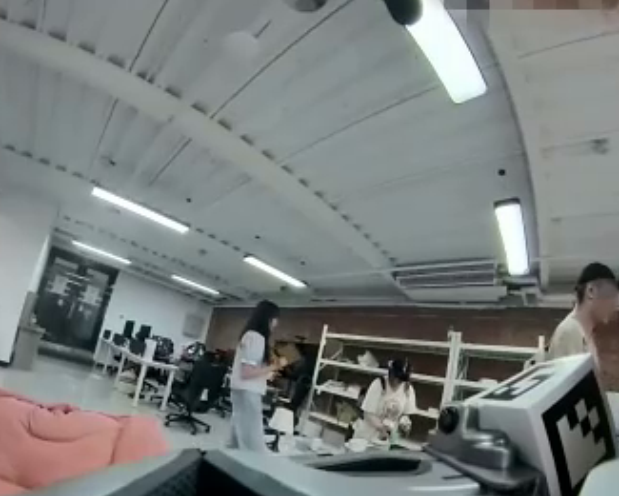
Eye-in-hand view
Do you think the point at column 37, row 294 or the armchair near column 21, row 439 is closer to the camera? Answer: The armchair near column 21, row 439
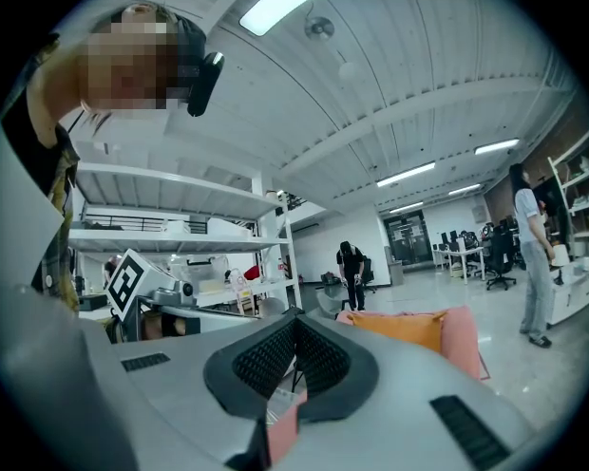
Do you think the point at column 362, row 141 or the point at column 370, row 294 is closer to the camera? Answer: The point at column 362, row 141
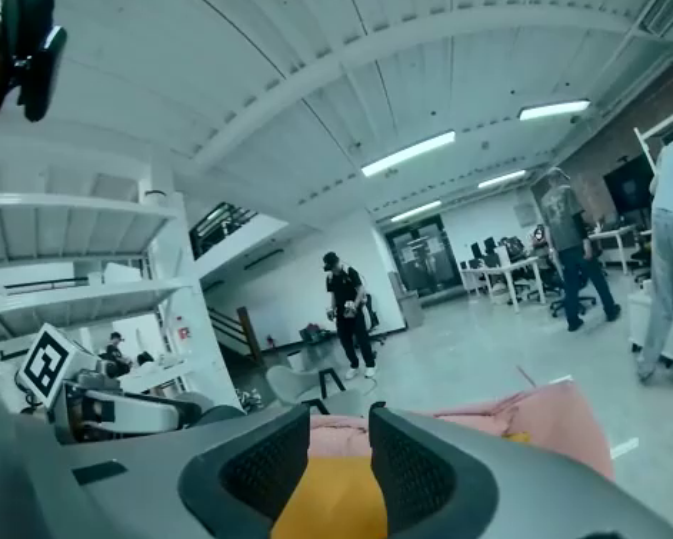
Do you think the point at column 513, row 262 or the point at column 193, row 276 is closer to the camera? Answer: The point at column 193, row 276
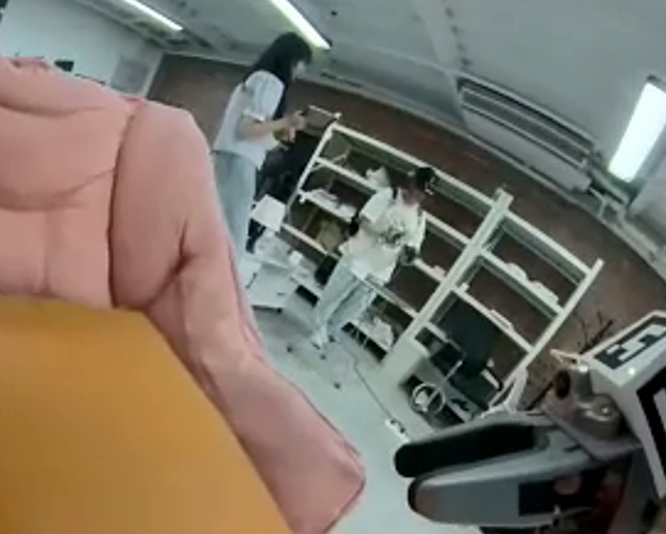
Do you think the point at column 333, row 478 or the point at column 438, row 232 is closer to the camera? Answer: The point at column 333, row 478
